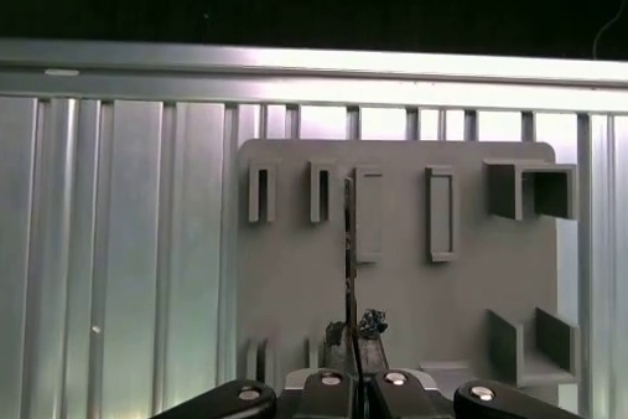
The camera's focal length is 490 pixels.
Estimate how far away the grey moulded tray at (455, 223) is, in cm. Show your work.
True size ≈ 20.6 cm
Edges: (238, 264), (555, 267)
Apparent size = √((555 − 238)² + (267 − 264)²) = 317 px
Distance = focal length × true size / apparent size = 490 × 20.6 / 317 = 31.8 cm
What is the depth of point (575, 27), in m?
1.164
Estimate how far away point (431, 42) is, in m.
1.130
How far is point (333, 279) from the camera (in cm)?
31.0
